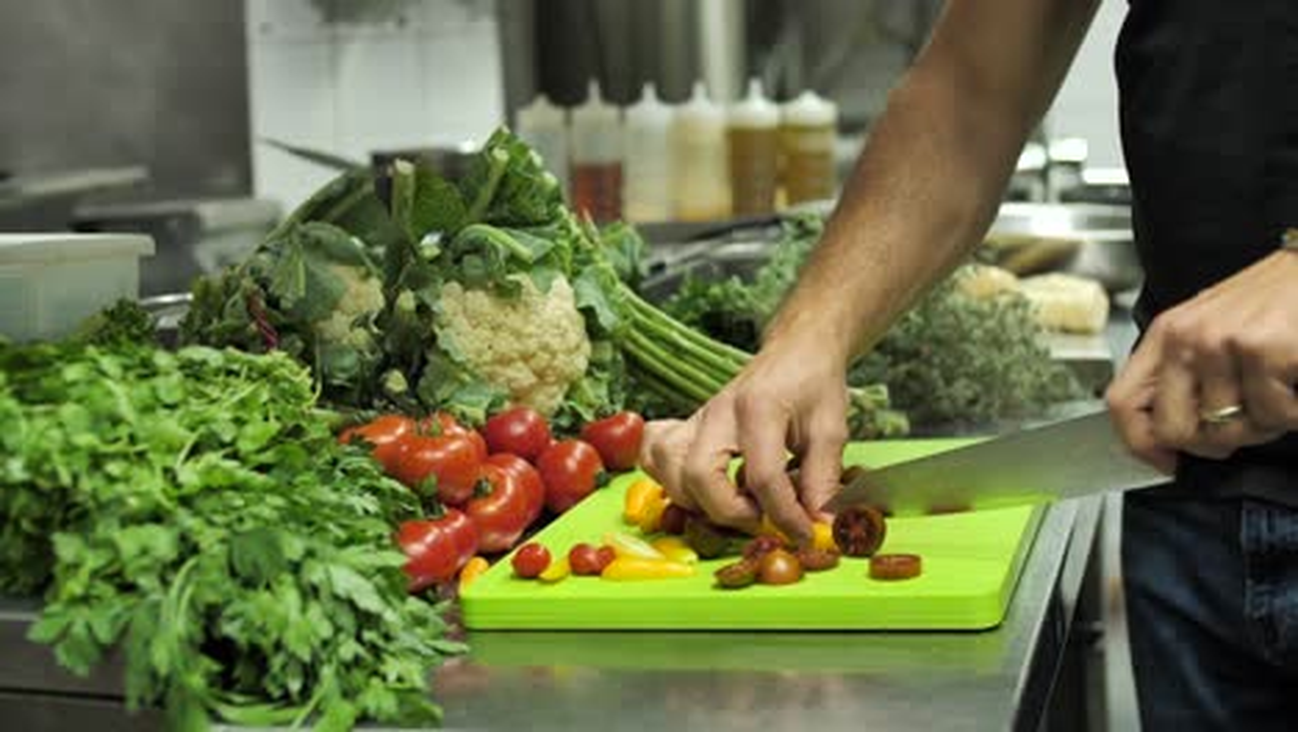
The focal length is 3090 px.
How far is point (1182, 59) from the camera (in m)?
2.116
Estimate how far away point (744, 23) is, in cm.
499.8
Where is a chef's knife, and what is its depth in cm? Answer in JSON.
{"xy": [1008, 472], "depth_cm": 209.2}
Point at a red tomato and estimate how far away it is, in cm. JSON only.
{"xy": [503, 503], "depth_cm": 226.3}
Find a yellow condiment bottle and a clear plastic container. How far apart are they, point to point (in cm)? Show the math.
Yellow condiment bottle: pixel (753, 153), depth ≈ 447.2 cm
Clear plastic container: pixel (647, 159), depth ≈ 440.3 cm
Offset in the image plane ≈ 15.3 cm
Depth offset = 447.2 - 440.3 = 6.9 cm
Distance = sqrt(offset in the image plane^2 + depth offset^2) = sqrt(15.3^2 + 6.9^2) = 16.8 cm
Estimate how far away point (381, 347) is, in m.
2.425
